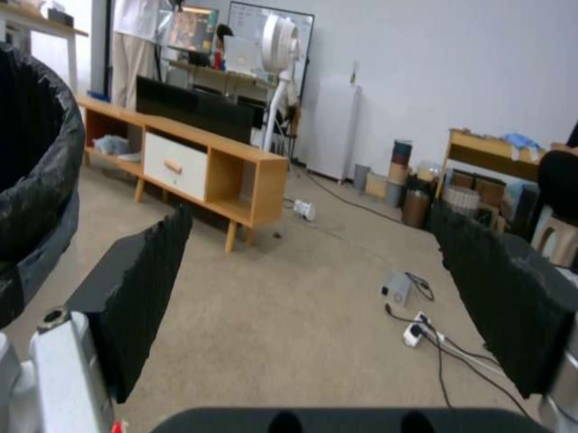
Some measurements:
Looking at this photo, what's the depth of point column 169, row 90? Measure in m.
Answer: 1.93
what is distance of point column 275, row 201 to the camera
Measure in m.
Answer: 1.54
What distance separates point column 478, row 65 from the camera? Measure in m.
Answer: 3.54
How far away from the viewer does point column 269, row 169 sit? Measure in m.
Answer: 1.42
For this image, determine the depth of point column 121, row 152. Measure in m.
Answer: 1.81
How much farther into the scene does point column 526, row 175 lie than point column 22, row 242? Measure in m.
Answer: 2.62
